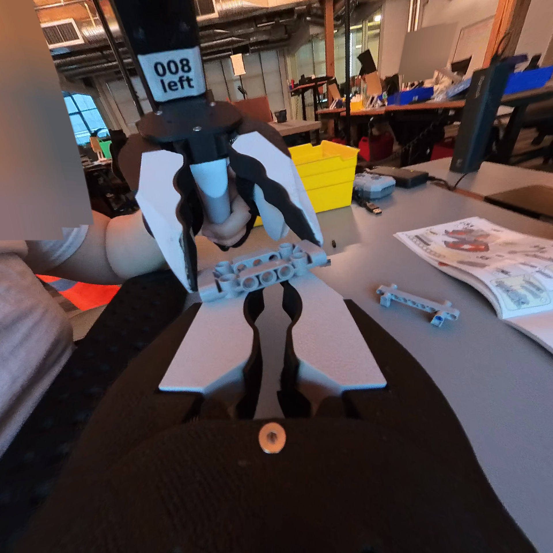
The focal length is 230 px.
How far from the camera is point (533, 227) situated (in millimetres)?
308

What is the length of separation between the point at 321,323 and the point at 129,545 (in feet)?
0.221

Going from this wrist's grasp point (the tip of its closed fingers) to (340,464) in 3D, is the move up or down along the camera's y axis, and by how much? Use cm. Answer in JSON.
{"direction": "down", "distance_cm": 5.0}

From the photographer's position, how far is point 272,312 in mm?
265

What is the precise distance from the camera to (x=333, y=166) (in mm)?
418

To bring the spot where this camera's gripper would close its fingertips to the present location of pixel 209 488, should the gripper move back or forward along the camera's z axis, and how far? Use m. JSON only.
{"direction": "back", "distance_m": 0.110}

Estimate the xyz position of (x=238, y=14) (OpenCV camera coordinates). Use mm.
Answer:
(-771, -5331, 4721)

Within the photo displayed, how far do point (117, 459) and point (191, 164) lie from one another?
16.9 cm

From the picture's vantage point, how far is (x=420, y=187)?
0.493 m

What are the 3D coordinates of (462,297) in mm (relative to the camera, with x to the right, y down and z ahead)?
(188, 22, 235)

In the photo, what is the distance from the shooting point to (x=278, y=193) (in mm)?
130

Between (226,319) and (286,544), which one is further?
(226,319)

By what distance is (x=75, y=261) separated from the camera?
12.29 inches

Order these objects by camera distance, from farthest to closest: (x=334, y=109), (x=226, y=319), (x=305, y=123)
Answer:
(x=334, y=109), (x=305, y=123), (x=226, y=319)

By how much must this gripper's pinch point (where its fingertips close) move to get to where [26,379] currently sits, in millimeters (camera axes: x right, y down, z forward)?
(-216, 102, 48)

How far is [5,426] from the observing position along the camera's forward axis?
0.181m

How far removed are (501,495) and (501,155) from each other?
2.536 metres

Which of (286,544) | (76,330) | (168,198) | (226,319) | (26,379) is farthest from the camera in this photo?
(76,330)

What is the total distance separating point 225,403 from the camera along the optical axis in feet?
0.229

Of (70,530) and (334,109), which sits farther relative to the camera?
(334,109)

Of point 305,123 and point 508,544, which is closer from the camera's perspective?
point 508,544

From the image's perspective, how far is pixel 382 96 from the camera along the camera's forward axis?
115.85 inches

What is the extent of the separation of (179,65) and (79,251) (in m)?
0.273

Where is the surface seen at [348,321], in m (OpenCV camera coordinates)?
(0.027, 0.017, 0.086)

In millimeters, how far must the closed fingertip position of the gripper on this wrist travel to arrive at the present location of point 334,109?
4435

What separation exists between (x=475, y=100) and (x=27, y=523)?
0.782 meters

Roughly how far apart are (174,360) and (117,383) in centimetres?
1.5
